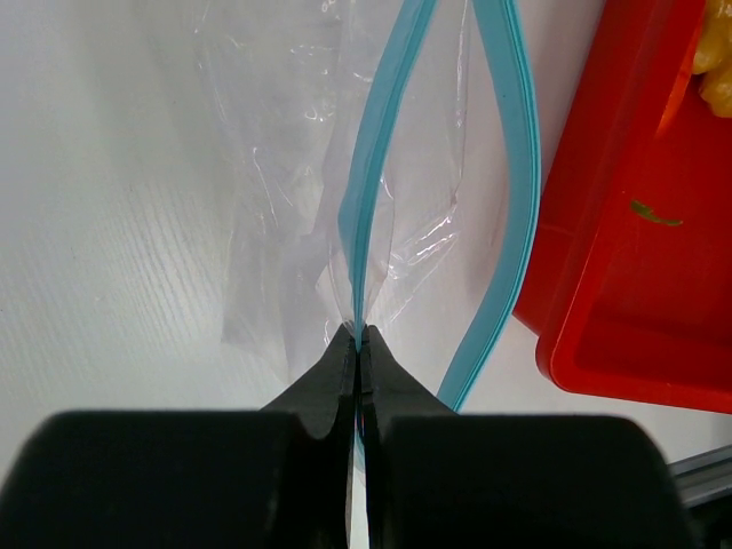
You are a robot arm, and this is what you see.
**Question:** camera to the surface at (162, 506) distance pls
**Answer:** about 2.9 centimetres

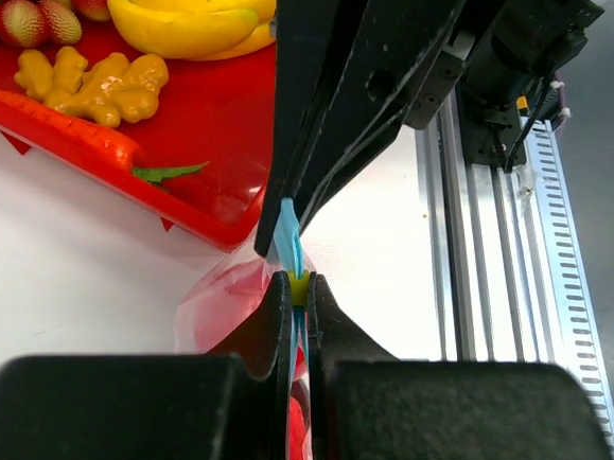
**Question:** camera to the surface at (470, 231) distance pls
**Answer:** about 41.1 centimetres

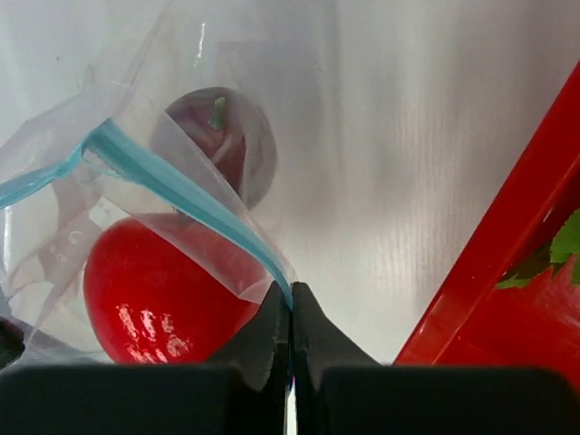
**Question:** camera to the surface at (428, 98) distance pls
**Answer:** about 19.8 centimetres

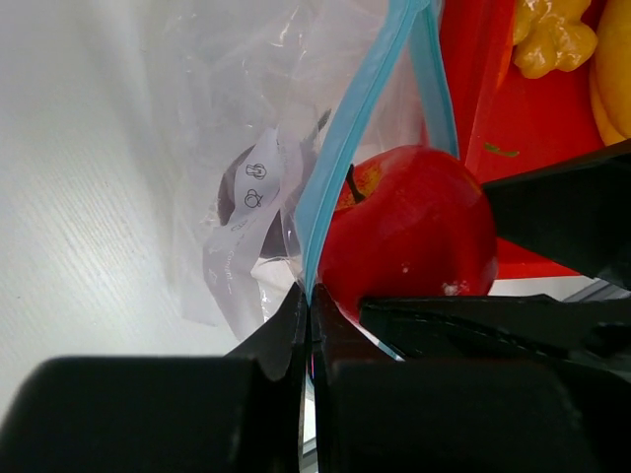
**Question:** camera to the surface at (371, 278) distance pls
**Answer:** about 13.6 centimetres

